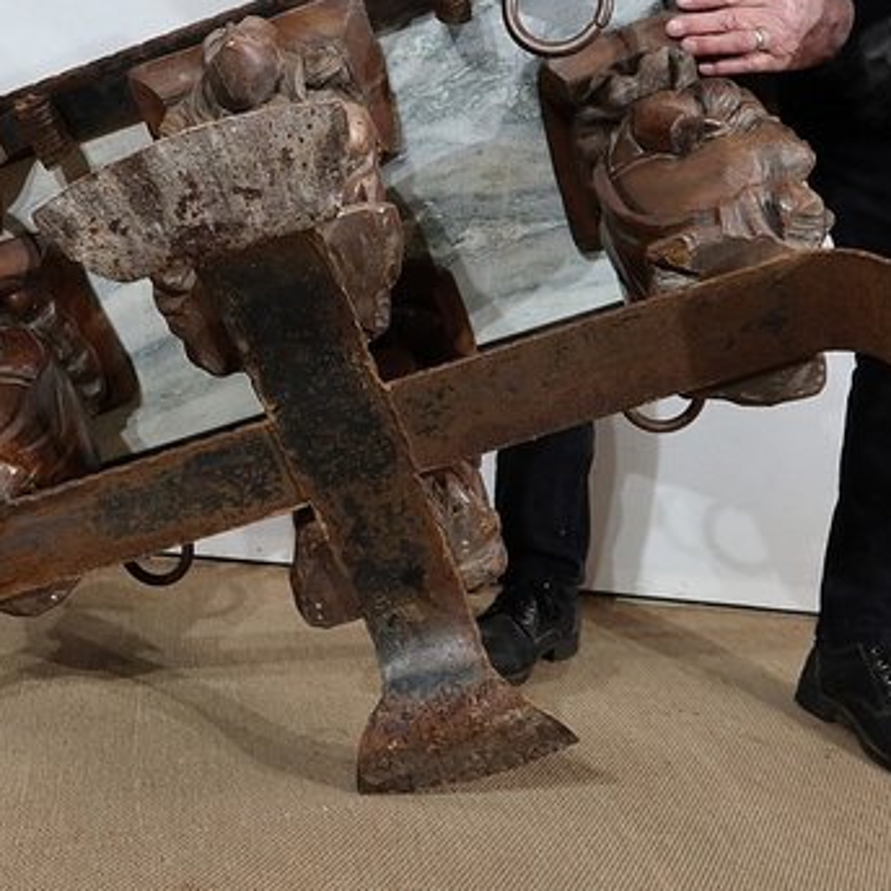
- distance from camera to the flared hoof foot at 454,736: 2.81 meters.
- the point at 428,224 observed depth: 3.04 meters.
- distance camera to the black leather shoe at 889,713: 3.14 meters.
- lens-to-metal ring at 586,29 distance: 2.75 meters.
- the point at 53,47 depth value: 3.84 meters.
